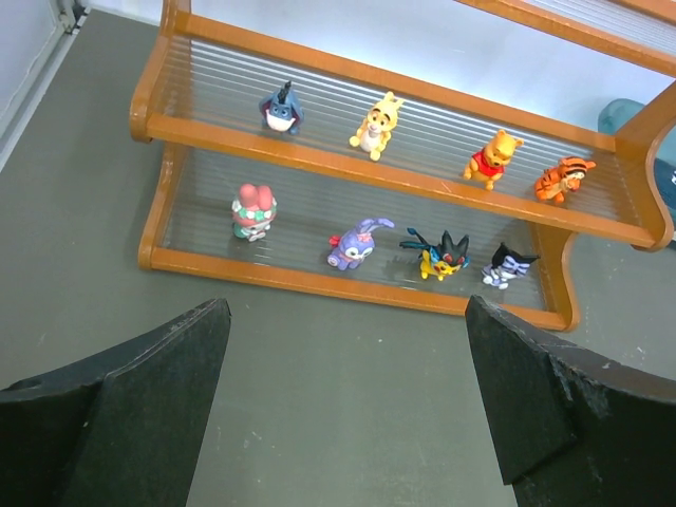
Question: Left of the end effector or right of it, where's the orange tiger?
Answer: Right.

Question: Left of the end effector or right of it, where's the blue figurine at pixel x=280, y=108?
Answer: Left.

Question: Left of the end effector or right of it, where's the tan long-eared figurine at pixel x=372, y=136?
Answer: Right.

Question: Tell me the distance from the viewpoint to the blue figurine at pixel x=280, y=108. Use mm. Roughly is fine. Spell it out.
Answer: Three hundred seven millimetres.

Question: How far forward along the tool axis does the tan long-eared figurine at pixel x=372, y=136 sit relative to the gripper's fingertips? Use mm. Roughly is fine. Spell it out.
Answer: Two hundred twelve millimetres.

